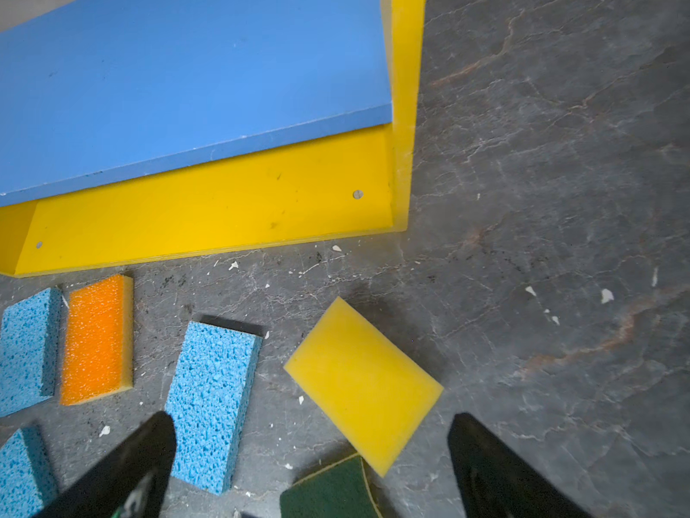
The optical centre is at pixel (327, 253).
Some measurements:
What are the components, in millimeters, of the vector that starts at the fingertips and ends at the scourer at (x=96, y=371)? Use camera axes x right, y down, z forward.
(-215, 55, 196)
